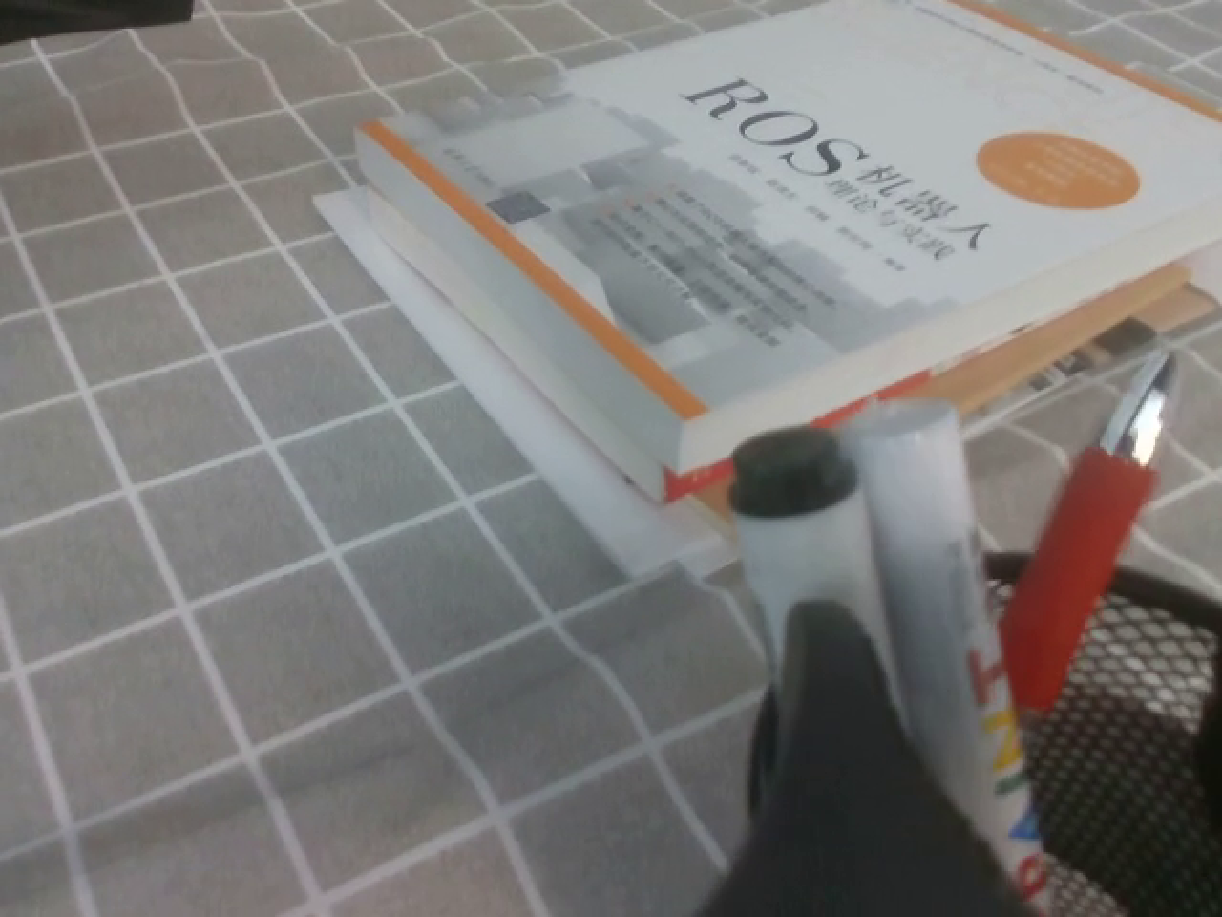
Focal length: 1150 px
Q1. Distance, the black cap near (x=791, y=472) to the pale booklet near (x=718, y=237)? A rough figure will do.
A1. 224 millimetres

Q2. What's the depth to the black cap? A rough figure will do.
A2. 132 millimetres

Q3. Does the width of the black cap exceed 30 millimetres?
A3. No

